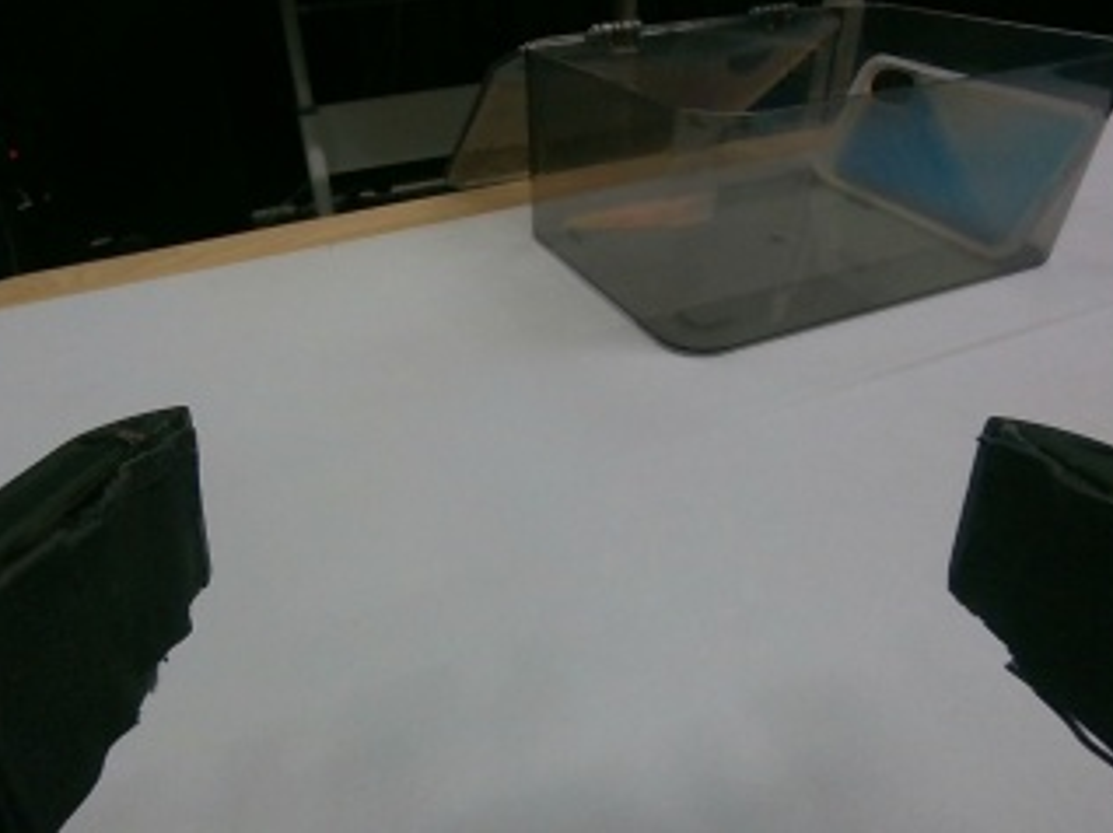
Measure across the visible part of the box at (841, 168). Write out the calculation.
Physical span ≈ 25.9 cm
Endpoints: (534, 203), (1098, 139)
Span in pixels = √((1098 − 534)² + (203 − 139)²) = 568 px
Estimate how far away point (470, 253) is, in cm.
41.4
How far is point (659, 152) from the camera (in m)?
0.286
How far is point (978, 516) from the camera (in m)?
0.086
